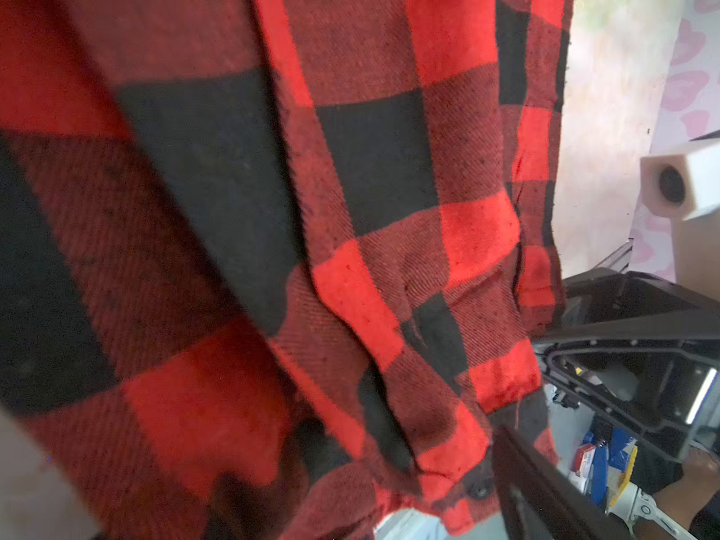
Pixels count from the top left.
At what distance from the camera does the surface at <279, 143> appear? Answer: ~7.2 centimeters
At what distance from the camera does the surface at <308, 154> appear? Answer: ~7.7 centimeters
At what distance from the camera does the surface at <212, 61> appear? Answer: ~6.1 centimeters
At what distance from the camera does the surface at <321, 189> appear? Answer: ~8.1 centimeters
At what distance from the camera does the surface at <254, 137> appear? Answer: ~6.8 centimeters
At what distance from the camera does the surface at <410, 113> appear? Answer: ~9.2 centimeters
